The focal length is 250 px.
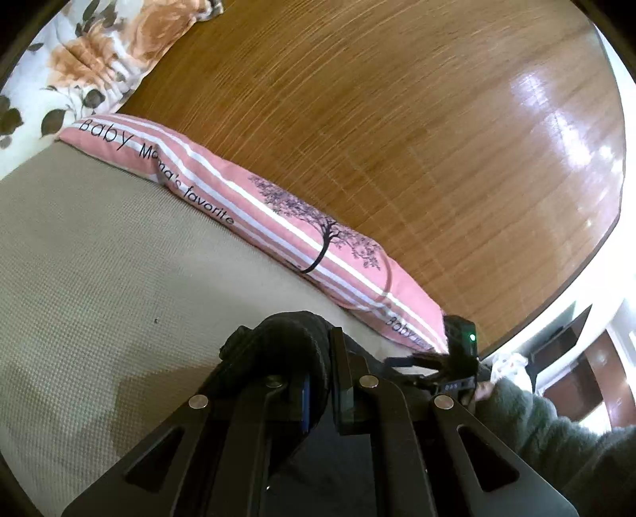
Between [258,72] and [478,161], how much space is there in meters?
0.481

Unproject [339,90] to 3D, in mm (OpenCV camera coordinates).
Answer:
(33, -299, 332)

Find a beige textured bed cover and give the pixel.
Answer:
(99, 259)

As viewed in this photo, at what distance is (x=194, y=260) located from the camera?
0.266 metres

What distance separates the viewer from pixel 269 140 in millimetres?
377

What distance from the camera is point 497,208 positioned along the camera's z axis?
503 millimetres

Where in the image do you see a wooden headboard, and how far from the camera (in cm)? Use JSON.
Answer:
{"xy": [398, 119], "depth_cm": 37.1}

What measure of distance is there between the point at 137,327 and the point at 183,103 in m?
0.369

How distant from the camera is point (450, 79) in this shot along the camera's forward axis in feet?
1.041

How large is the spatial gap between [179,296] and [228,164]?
175mm

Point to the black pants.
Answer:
(278, 342)

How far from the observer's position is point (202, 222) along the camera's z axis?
284 mm

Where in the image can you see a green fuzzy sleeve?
(549, 430)

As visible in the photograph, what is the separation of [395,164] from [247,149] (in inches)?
10.86

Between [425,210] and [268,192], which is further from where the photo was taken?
[425,210]

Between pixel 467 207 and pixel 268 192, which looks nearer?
pixel 268 192

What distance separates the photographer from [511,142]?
39.2 cm

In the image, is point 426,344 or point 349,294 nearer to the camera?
point 349,294

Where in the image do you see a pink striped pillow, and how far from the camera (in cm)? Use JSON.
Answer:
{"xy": [278, 215], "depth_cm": 30.2}

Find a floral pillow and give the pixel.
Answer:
[92, 60]

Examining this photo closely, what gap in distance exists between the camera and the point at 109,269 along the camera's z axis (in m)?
0.168

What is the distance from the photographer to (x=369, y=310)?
1.333 feet

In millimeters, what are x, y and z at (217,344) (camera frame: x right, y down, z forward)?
(-105, 79, 229)
